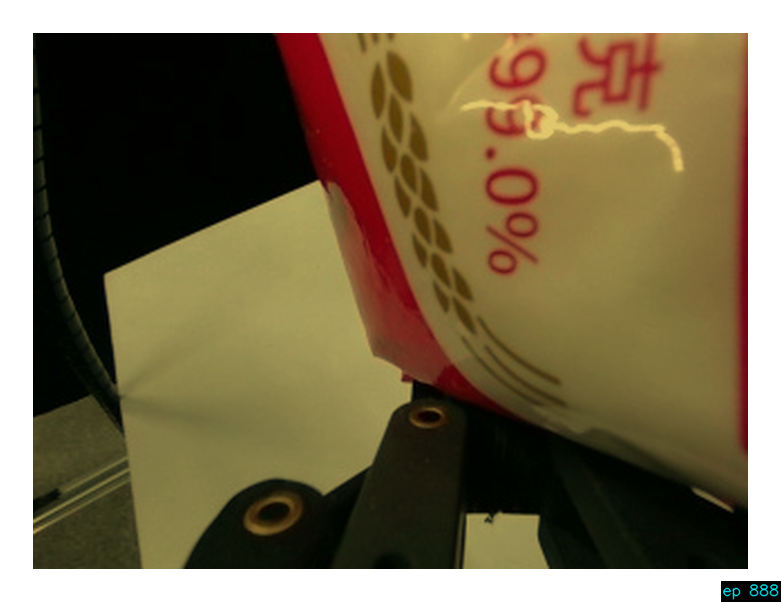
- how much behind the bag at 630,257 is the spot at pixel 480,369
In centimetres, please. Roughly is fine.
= 2
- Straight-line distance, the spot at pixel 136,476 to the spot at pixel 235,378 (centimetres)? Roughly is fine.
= 7
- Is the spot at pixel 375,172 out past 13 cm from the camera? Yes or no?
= no
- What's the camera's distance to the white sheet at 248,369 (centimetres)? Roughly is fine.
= 28
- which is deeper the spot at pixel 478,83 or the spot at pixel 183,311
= spot at pixel 183,311
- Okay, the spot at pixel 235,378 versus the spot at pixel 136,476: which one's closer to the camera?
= spot at pixel 136,476
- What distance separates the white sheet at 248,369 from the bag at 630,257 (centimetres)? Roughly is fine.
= 26
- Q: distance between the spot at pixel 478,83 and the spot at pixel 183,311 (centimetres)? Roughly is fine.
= 33
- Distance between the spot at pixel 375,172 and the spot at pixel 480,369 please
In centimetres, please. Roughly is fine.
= 3
